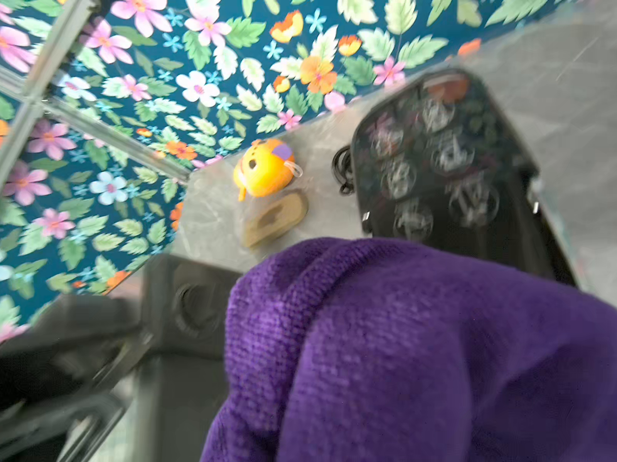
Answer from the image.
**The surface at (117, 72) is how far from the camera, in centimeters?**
55.3

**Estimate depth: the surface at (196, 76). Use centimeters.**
54.7

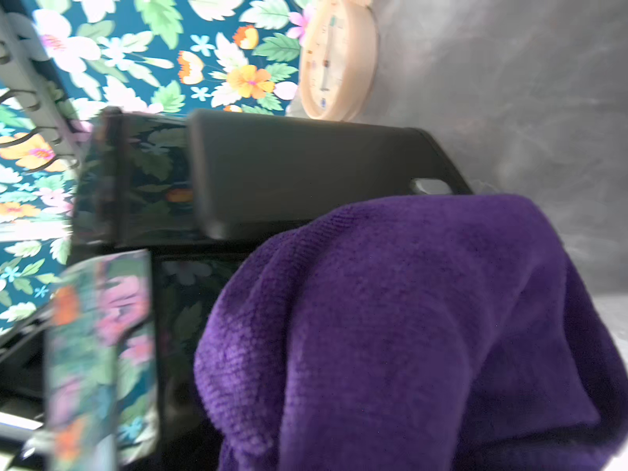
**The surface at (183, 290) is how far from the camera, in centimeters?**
11.3

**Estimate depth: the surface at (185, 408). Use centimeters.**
9.9

